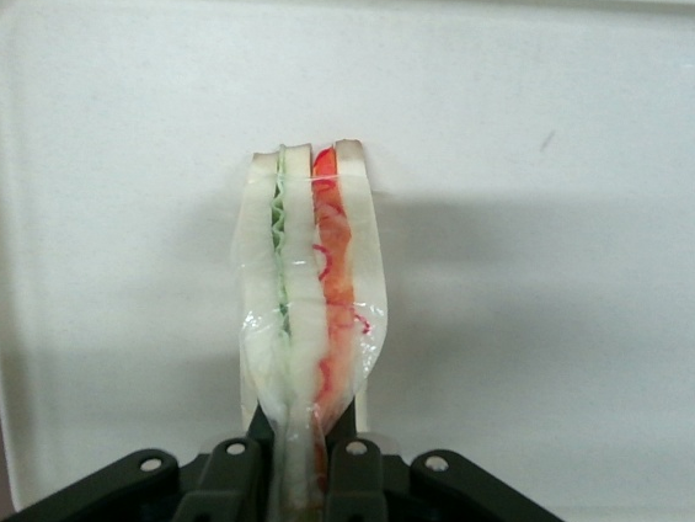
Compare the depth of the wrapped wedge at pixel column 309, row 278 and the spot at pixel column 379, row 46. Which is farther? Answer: The spot at pixel column 379, row 46.
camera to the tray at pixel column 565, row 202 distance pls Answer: 0.218 metres.
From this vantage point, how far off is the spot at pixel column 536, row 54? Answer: 0.202 metres.
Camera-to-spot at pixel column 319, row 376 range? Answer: 0.133 metres.
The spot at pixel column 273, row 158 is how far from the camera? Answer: 0.199 metres.
